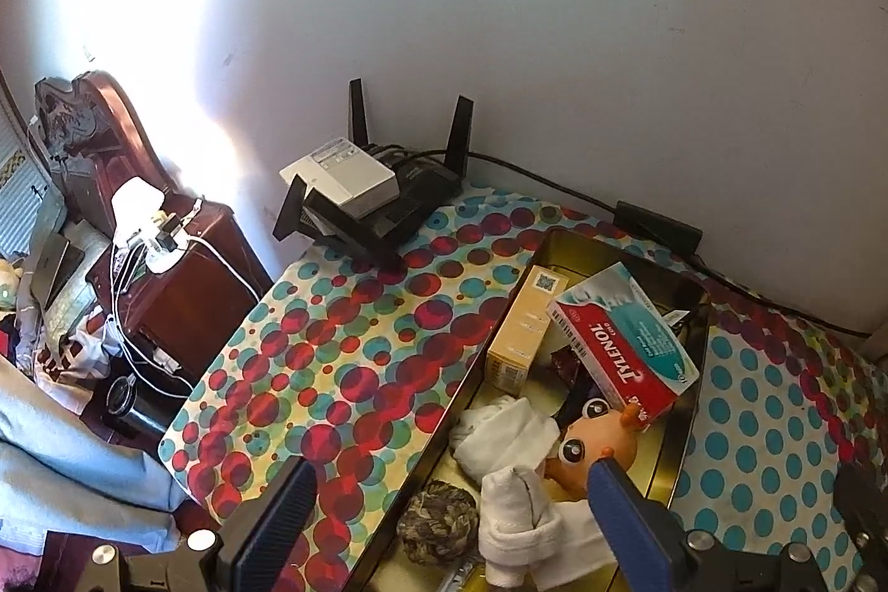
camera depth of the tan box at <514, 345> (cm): 25.5
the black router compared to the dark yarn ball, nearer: dark yarn ball
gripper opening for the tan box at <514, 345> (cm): 2.9
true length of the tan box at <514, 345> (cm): 9.7
